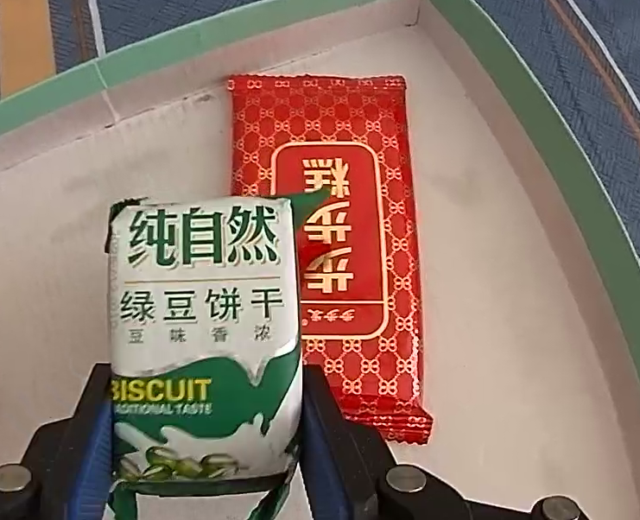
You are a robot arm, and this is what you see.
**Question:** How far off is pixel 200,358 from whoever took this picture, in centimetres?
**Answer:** It's 9.4 centimeters away.

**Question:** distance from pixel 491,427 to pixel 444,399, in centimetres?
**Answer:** It comes to 1.7 centimeters.

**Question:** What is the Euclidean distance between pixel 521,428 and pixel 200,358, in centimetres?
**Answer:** Looks like 10.3 centimeters.

